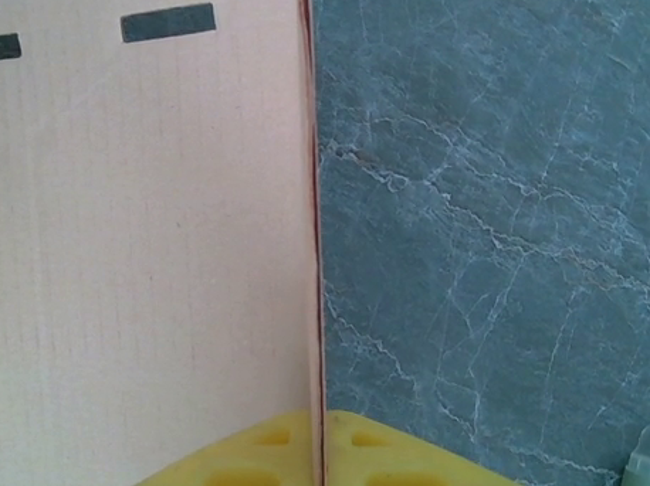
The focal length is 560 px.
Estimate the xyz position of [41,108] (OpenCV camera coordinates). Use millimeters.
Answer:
(-66, -31, 128)

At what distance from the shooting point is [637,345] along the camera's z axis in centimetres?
18.4

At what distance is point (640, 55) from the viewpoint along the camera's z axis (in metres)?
0.187

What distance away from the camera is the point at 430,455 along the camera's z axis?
75mm

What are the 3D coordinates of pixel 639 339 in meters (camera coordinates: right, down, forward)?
(0.105, 0.032, 0.184)

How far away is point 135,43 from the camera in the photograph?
13.0 cm

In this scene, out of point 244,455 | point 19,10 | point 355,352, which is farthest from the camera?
point 355,352

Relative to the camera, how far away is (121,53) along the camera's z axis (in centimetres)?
13.0

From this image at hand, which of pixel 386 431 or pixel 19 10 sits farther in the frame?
pixel 19 10

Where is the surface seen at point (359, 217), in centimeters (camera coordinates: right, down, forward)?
(1.0, -0.8, 16.6)

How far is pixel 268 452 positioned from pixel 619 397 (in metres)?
0.150

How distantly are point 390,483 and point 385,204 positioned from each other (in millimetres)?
105

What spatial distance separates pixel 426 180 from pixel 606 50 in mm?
80

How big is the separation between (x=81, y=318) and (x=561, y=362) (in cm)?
14.3

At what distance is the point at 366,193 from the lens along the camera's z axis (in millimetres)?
167

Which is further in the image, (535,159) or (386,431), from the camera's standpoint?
(535,159)

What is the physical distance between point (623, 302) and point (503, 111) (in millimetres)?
75

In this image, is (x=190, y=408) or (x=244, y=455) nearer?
(x=244, y=455)

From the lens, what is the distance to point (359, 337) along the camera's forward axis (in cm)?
16.5

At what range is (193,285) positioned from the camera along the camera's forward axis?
133 mm

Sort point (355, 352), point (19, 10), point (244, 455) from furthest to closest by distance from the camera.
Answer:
point (355, 352) > point (19, 10) > point (244, 455)

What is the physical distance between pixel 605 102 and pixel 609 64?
13mm

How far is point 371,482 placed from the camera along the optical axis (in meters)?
0.071
